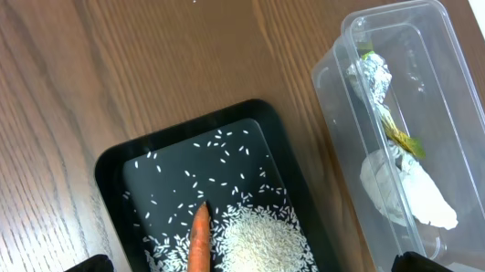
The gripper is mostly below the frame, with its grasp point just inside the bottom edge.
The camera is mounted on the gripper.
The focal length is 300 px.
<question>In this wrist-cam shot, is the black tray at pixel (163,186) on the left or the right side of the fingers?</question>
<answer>left</answer>
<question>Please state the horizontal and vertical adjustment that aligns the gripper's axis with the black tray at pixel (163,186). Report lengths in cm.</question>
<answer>9 to the left, then 8 down</answer>
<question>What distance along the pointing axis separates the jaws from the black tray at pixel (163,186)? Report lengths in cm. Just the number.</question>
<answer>20</answer>
